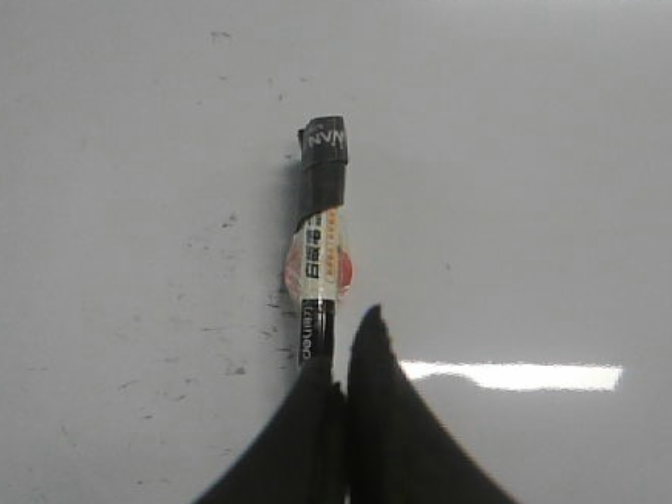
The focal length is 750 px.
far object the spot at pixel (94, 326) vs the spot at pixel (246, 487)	The spot at pixel (94, 326).
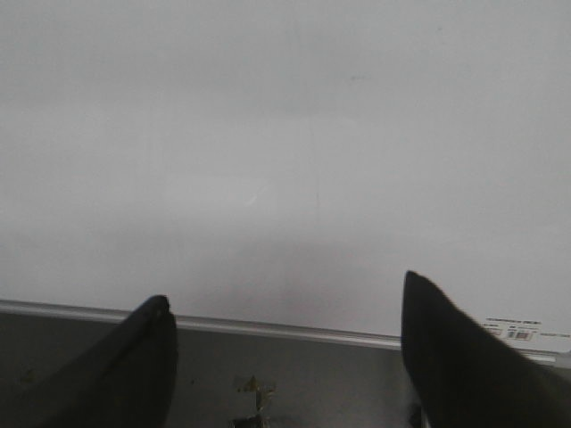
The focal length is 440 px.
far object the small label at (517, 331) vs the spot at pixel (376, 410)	The spot at pixel (376, 410).
